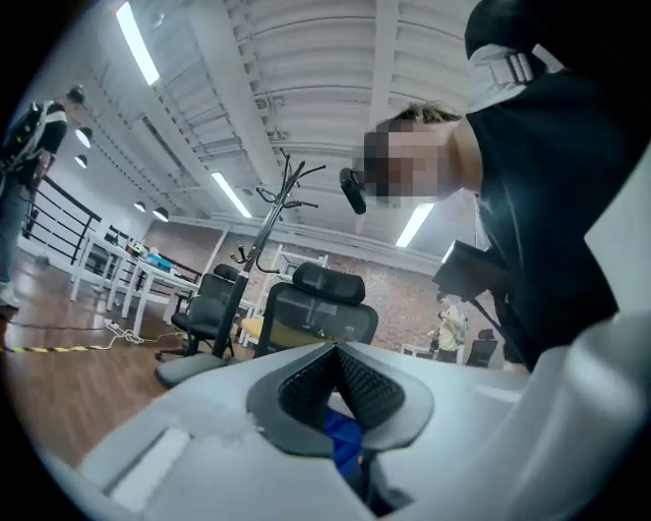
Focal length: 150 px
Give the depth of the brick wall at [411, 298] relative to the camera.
Its depth is about 3.08 m.
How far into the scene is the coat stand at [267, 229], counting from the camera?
The depth is 0.69 m.
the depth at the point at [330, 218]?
Around 3.36 m.
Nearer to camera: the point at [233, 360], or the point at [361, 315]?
The point at [361, 315] sits closer.
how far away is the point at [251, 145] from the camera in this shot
It's roughly 1.65 m from the lens.
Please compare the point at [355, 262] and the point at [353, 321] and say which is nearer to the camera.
The point at [353, 321] is closer to the camera.
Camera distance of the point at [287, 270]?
Its depth is about 3.42 m.
